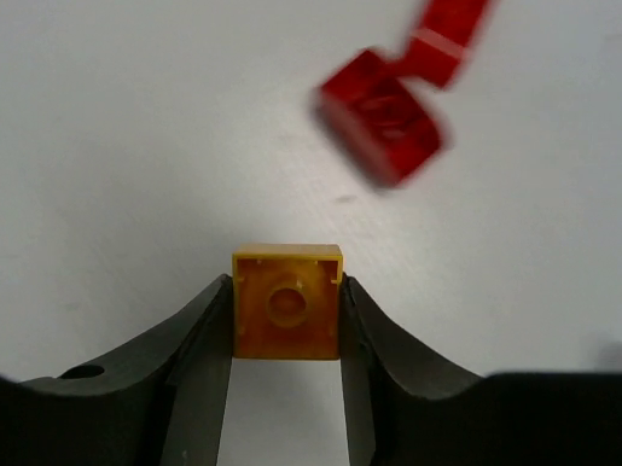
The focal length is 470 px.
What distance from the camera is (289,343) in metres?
0.14

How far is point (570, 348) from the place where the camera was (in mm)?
257

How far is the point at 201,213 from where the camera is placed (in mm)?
244

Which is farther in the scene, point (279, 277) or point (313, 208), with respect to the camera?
point (313, 208)

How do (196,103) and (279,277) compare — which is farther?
(196,103)

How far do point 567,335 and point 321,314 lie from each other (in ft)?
0.60

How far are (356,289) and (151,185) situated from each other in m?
0.15

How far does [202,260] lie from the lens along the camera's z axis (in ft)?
0.80

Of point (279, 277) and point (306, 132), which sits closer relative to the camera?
point (279, 277)

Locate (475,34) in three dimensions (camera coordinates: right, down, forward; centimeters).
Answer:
(8.1, -9.8, 23.2)

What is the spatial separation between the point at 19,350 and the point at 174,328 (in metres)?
0.19

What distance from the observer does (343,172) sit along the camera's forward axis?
24.9cm

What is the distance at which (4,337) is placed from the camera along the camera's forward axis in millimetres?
237

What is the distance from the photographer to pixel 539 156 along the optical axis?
0.839 ft

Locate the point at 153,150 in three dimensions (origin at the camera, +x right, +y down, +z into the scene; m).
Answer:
(-0.081, -0.043, 0.242)

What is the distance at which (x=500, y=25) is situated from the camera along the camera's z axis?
254 millimetres

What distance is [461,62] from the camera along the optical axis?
0.763ft

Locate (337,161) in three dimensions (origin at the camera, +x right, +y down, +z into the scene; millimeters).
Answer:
(14, -38, 248)

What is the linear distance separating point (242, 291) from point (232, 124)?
0.13m

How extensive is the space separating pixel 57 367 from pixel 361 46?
0.752 ft

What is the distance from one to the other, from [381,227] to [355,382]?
0.515 feet
